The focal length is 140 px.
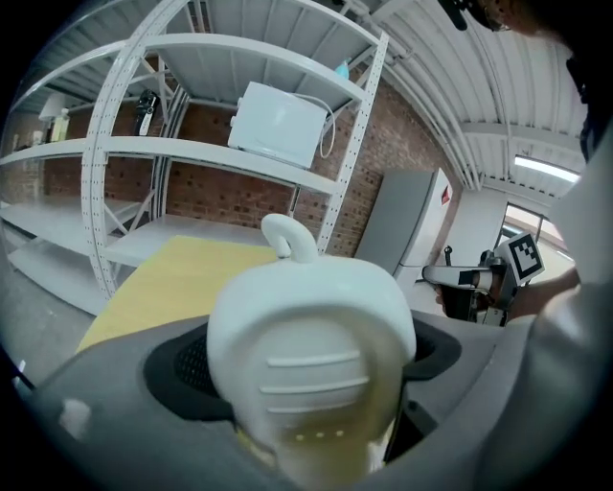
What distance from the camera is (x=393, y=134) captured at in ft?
3.931

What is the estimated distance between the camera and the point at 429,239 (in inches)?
42.37

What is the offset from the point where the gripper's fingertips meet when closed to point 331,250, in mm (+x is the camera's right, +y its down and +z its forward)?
(242, 56, 1354)

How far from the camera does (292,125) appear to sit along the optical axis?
1.314ft

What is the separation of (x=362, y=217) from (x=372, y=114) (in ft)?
3.395

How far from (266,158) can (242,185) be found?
65.9cm

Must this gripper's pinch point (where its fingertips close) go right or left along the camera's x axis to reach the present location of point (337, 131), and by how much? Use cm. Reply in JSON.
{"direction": "right", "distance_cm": 24.3}

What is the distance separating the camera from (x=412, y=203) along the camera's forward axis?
99.8 cm

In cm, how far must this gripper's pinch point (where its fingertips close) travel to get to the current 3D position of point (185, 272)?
32.5

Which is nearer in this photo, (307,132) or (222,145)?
(307,132)

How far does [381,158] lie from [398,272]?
1.117 metres

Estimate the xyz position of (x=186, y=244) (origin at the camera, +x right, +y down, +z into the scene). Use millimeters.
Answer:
(-367, 12, 362)

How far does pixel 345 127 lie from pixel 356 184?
52.6 cm

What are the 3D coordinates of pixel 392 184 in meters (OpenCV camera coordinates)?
(0.773, -0.508, 1.164)

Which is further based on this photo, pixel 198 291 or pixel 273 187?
pixel 273 187

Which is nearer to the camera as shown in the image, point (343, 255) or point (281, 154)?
point (281, 154)

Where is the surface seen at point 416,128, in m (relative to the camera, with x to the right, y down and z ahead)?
(1.341, -1.374, 1.262)

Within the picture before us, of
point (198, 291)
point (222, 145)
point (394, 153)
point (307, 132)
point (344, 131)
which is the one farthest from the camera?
point (394, 153)

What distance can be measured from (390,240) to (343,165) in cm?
92.6

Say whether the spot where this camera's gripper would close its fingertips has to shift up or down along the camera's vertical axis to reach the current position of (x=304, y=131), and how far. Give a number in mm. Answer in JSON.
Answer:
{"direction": "up", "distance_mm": 420}

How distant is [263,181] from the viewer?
0.988 m

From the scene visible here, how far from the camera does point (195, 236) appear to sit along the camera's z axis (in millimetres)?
675

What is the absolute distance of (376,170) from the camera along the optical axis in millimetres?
1292

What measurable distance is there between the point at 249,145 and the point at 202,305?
446 millimetres

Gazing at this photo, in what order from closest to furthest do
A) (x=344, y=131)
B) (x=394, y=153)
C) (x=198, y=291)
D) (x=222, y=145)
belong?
1. (x=198, y=291)
2. (x=222, y=145)
3. (x=344, y=131)
4. (x=394, y=153)

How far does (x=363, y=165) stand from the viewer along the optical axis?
1.226 metres

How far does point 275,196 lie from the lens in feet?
3.477
